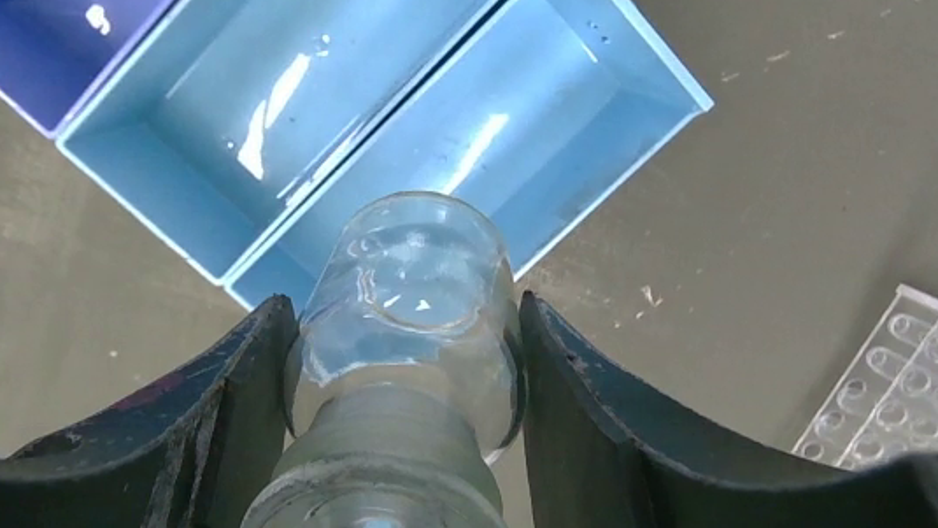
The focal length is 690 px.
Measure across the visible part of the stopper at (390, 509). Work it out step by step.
True size ≈ 3.3 cm
Edge pixels: (251, 509), (500, 509)
Apparent size = 500 - 251 = 249 px
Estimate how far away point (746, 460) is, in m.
0.07
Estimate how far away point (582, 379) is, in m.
0.10
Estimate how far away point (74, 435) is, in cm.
7.6
